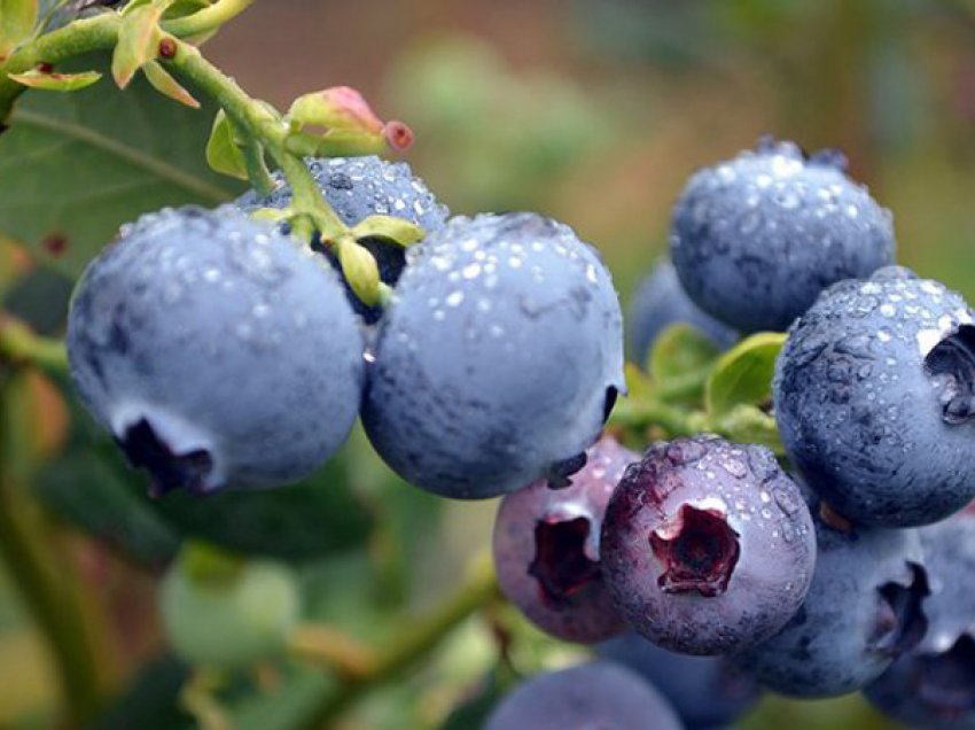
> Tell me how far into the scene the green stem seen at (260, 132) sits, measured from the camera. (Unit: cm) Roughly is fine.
14 cm.
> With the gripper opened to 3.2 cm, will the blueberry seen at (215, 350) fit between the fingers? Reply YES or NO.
YES.
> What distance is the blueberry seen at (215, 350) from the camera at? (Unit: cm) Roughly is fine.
12 cm.
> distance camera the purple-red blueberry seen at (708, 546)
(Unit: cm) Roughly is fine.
14 cm.
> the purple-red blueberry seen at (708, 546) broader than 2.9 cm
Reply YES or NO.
NO.
